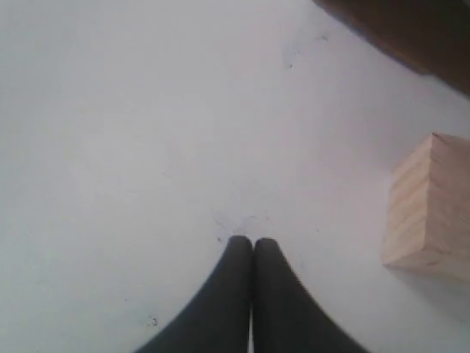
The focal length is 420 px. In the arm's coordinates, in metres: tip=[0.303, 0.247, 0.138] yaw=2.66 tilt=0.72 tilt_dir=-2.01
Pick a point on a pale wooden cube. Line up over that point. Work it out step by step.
Pale wooden cube: at (460, 211)
Spot straight below the gripper: (254, 296)
Offset right in the image ~ 0.097 m
Offset up in the image ~ 0.037 m
Image right, in the arm's axes = (cos(yaw), sin(yaw)) = (cos(2.66), sin(2.66)) = (-0.886, 0.463)
Image up, in the arm's axes = (-sin(yaw), cos(yaw)) = (-0.463, -0.886)
Move = offset right * image right + offset up * image up = 0.097 * (-0.886, 0.463) + 0.037 * (-0.463, -0.886) = (-0.103, 0.012) m
Goal = tip + move = (0.303, 0.247) + (-0.103, 0.012) = (0.200, 0.259) m
Length of the move = sqrt((-0.103)**2 + 0.012**2) = 0.104 m
Already lined up (within 0.02 m)? 0.104 >= 0.02, so no
